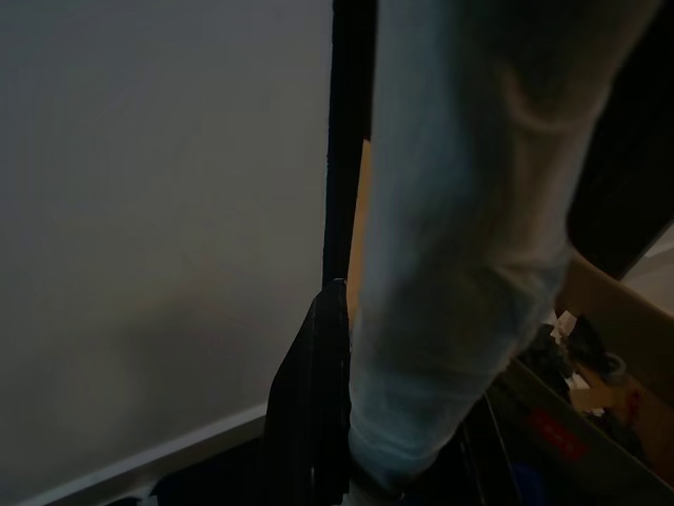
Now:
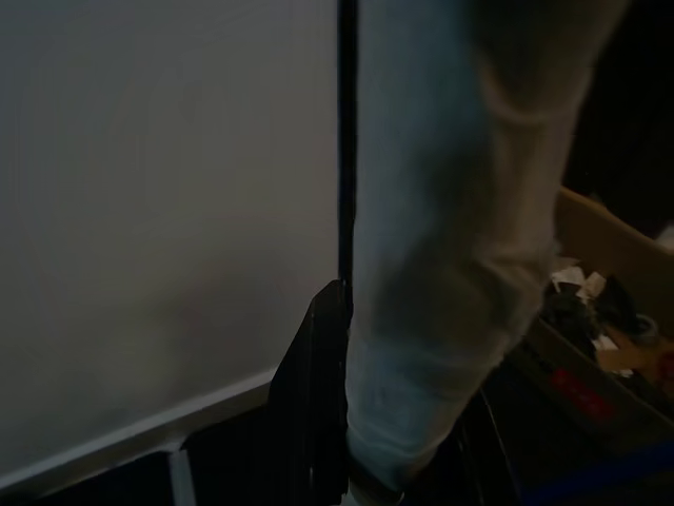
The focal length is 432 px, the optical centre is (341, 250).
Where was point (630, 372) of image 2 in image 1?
[601, 411]
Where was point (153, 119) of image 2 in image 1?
[147, 171]
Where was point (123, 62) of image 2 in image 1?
[122, 119]
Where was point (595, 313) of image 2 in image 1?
[567, 352]
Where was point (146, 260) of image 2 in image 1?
[130, 306]
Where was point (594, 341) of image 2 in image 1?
[567, 379]
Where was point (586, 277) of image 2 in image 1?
[558, 317]
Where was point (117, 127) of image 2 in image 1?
[111, 178]
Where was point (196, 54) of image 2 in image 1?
[195, 112]
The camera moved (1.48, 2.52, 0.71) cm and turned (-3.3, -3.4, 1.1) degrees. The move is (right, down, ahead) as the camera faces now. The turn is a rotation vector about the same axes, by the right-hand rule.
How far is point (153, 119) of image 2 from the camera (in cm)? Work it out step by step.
In image 1: (147, 171)
Lens distortion: small
Corrected for the turn = (147, 171) rotated by (3.3, 3.4, -1.1) degrees = (173, 151)
Parallax in y = 151 - 119 = 32 px
Pixels from centre = 151 - 250 = -99 px
Depth = (focal length · move down - pixels from centre · move ahead) / parallax = (432 · 2.52 - (-99) · 0.71) / 32 = (1088.64 - (-70.29)) / 32 = 1158.93 / 32 = 36.2 cm
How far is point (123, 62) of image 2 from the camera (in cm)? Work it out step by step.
In image 1: (122, 119)
Lens distortion: small
Corrected for the turn = (122, 119) rotated by (3.3, 3.4, -1.1) degrees = (147, 99)
Parallax in y = 99 - 62 = 37 px
Pixels from centre = 99 - 250 = -151 px
Depth = (focal length · move down - pixels from centre · move ahead) / parallax = (432 · 2.52 - (-151) · 0.71) / 37 = (1088.64 - (-107.21)) / 37 = 1195.85 / 37 = 32.3 cm
